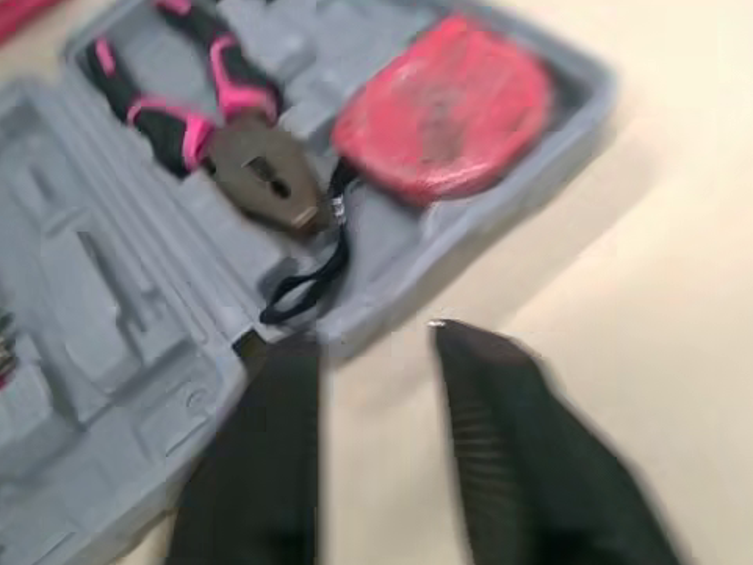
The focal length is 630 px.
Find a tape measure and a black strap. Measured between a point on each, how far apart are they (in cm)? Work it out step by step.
Tape measure: at (435, 129), depth: about 18.9 cm
Black strap: at (321, 280), depth: about 18.6 cm
Gap across the image: about 5.8 cm
Depth gap = 18.9 - 18.6 = 0.3 cm
Distance = sqrt(gap across the image^2 + depth gap^2) = sqrt(5.8^2 + 0.3^2) = 5.8 cm
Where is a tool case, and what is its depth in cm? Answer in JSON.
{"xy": [130, 277], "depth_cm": 21.3}
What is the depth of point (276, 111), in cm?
22.4
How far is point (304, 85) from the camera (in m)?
0.231
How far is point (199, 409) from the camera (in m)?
0.179
